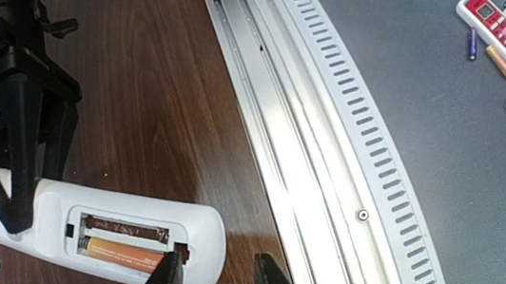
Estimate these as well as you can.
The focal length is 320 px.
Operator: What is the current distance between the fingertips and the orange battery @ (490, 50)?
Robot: roughly 14.6 in
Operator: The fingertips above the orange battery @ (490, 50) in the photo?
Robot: no
